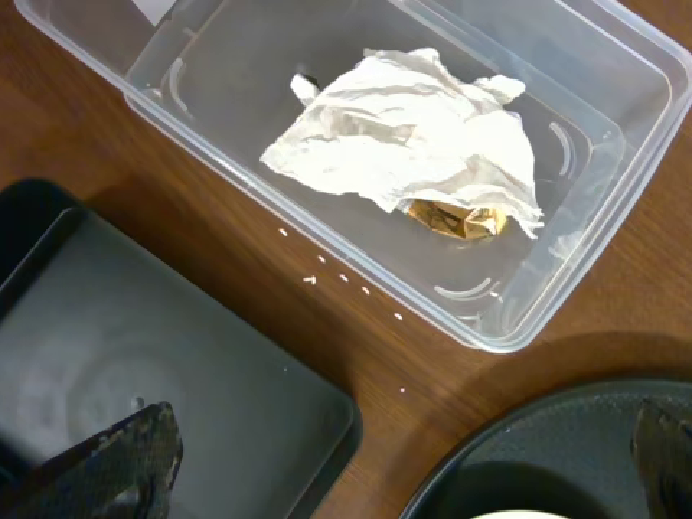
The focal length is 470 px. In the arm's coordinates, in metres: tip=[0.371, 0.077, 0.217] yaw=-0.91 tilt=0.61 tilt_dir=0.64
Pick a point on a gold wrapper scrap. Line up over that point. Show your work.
Gold wrapper scrap: at (464, 224)
Going straight down, the gripper lands at: (403, 359)
Offset right in the image ≈ 0.038 m
Offset up in the image ≈ 0.087 m
Image right, in the arm's axes = (cos(yaw), sin(yaw)) = (cos(-0.91), sin(-0.91)) = (0.614, -0.790)
Image up, in the arm's axes = (-sin(yaw), cos(yaw)) = (0.790, 0.614)
Move = offset right * image right + offset up * image up = 0.038 * (0.614, -0.790) + 0.087 * (0.790, 0.614) = (0.092, 0.023) m
New position = tip + move = (0.371, 0.077) + (0.092, 0.023) = (0.463, 0.100) m
Distance to move = sqrt(0.092^2 + 0.023^2) = 0.095 m
Lined up already (within 0.02 m)? 0.095 >= 0.02, so no
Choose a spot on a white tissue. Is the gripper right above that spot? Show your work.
White tissue: at (404, 136)
Going straight down, the gripper lands at: (403, 359)
Offset right in the image ≈ -0.003 m
Offset up in the image ≈ 0.140 m
Image right, in the arm's axes = (cos(yaw), sin(yaw)) = (cos(-0.91), sin(-0.91)) = (0.614, -0.790)
Image up, in the arm's axes = (-sin(yaw), cos(yaw)) = (0.790, 0.614)
Move = offset right * image right + offset up * image up = -0.003 * (0.614, -0.790) + 0.140 * (0.790, 0.614) = (0.109, 0.088) m
New position = tip + move = (0.371, 0.077) + (0.109, 0.088) = (0.480, 0.165) m
Distance to move = sqrt(0.109^2 + 0.088^2) = 0.140 m
Lined up (within 0.02 m)? 0.140 >= 0.02, so no
